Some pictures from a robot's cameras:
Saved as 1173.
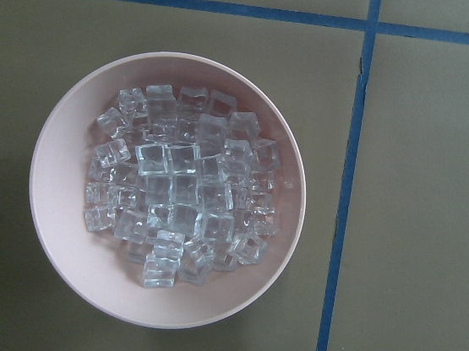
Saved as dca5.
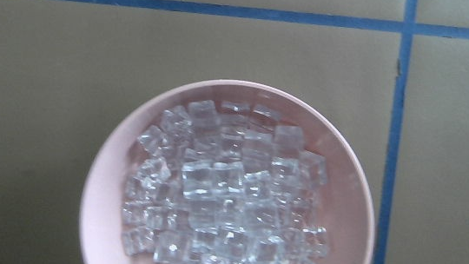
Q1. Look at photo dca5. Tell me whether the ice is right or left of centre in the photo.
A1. left

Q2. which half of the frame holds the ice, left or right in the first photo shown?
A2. left

